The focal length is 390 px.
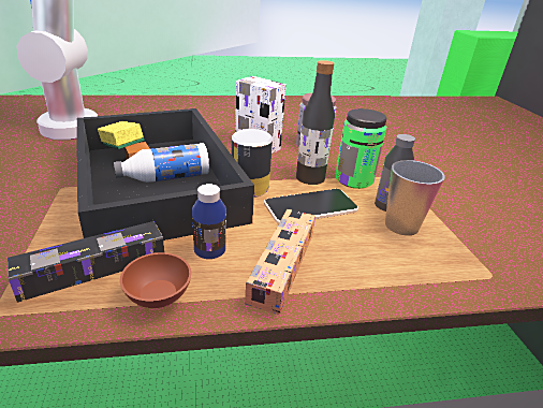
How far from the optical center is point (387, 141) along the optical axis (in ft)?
3.31

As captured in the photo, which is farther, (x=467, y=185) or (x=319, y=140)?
(x=467, y=185)

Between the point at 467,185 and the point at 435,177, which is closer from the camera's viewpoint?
the point at 435,177

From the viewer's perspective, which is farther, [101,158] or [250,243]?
[101,158]

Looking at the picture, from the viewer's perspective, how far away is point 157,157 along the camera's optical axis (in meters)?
0.72

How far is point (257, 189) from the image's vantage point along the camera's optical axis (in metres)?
0.72

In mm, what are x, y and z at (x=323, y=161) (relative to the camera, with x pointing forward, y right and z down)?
(769, 101, -83)

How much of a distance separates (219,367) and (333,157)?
733 mm

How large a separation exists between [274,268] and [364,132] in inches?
13.44

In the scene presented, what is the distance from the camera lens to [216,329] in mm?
473

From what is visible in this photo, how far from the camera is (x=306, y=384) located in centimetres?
117.2

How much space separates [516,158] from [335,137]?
1.413 feet

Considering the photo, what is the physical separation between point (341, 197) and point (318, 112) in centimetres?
16.3

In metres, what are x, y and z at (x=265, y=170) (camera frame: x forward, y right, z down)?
(0.712, -0.011, -0.062)

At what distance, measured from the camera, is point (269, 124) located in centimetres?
84.7

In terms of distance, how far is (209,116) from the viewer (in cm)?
108.4

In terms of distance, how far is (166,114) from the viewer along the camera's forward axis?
87.8cm
